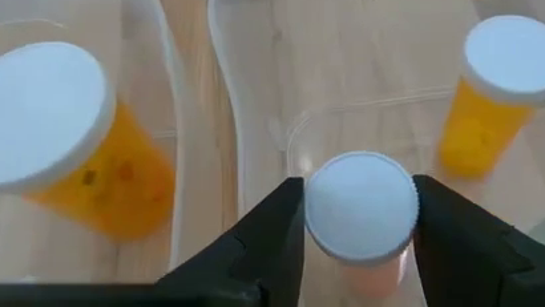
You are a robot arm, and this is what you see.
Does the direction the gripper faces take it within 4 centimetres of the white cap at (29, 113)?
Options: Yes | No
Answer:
No
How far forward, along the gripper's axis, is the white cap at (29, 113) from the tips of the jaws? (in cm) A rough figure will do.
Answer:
1 centimetre
